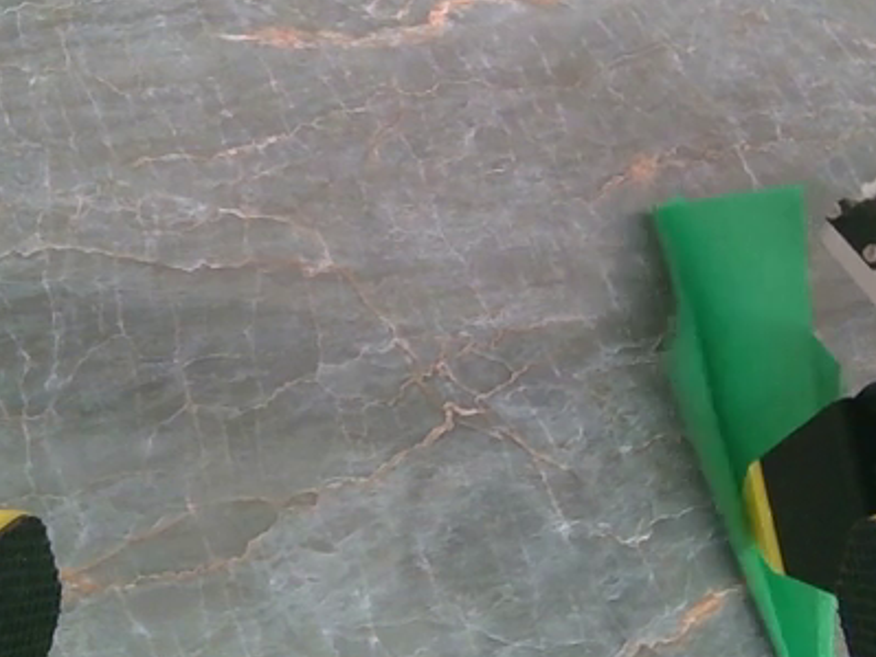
Looking at this frame, should the TCP go left to align with the paper plane at [738, 310]? (Y/N) N.
What is the projected distance from the fingertips to the paper plane at [738, 310] along the approach direction? ~22.7 cm.
